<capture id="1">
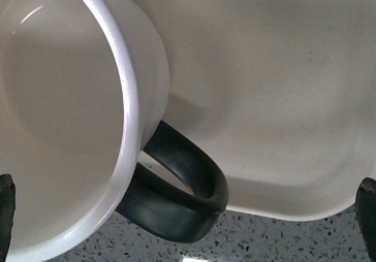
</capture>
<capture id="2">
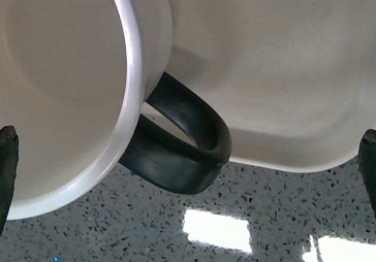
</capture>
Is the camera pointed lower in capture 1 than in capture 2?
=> no
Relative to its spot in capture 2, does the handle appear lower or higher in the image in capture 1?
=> lower
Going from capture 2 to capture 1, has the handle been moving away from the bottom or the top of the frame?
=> the top
